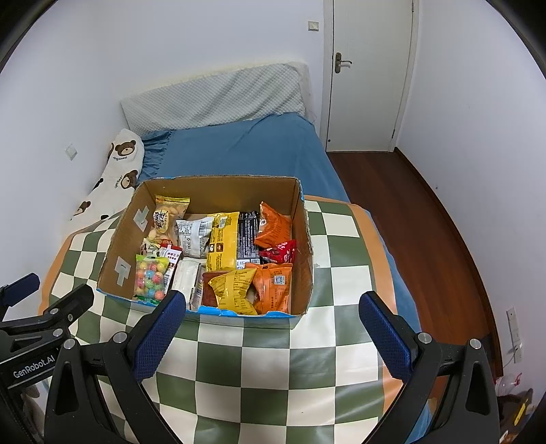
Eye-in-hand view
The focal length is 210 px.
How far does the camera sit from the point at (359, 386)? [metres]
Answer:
0.257
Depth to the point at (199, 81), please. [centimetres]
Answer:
116.8
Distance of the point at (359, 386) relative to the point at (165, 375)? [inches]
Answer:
13.0
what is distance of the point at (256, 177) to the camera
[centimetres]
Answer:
37.3
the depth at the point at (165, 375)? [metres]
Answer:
0.271
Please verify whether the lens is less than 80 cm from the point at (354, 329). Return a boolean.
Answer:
true
